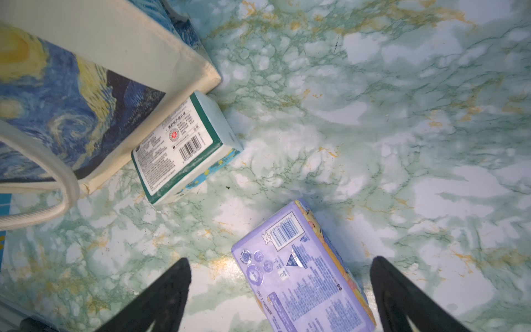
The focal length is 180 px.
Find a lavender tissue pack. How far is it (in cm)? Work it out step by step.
Location: (307, 291)
Endpoints: (262, 309), (342, 260)
Apparent size = √((342 - 262)² + (309 - 260)²) = 94 px
True size ≈ 9.9 cm
Distance from the camera = focal length × true size / apparent size = 180 × 9.9 / 94 = 19.0 cm
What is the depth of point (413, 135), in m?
0.23
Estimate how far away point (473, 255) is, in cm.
20.2
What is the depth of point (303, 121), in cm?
26.7
